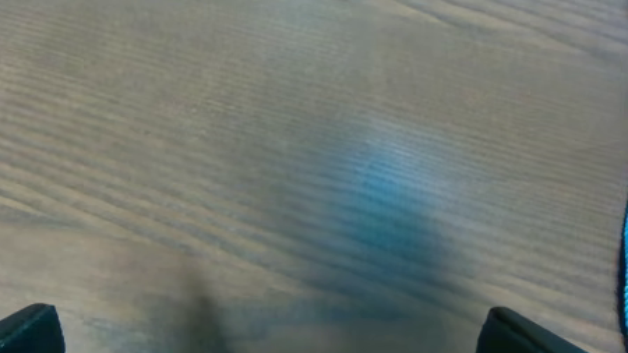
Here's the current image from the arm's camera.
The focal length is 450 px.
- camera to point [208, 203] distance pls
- ~20.1 centimetres.
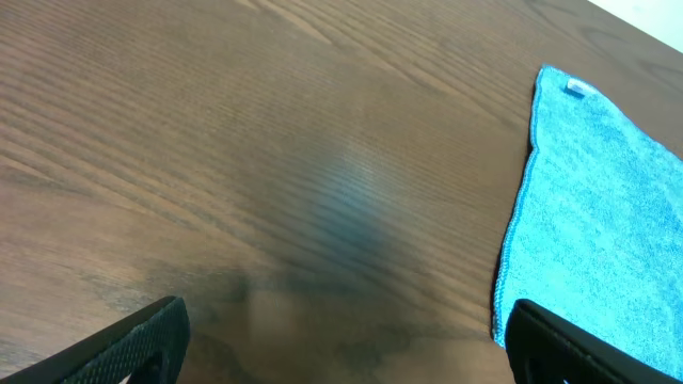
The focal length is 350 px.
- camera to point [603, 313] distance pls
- ~24.1 centimetres.
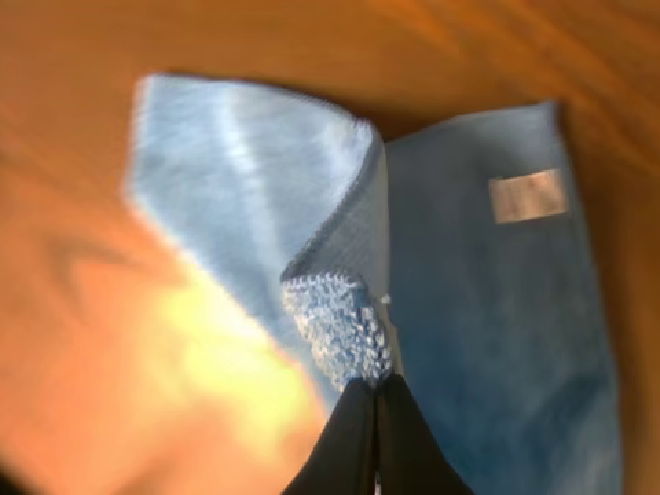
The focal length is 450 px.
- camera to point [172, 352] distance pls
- ~27.5 centimetres.
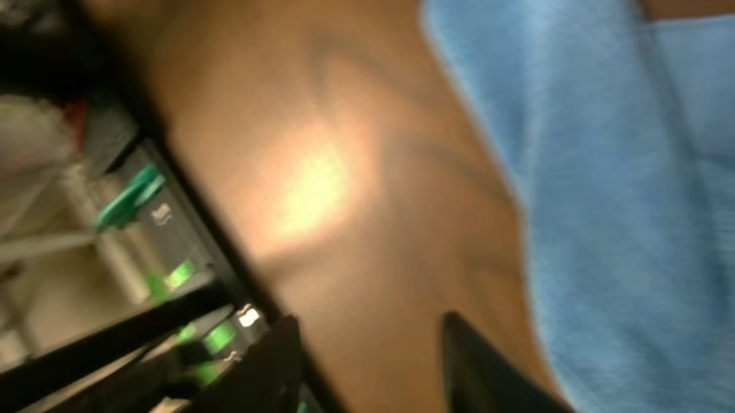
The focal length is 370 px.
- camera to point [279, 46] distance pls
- ~28.8 centimetres.
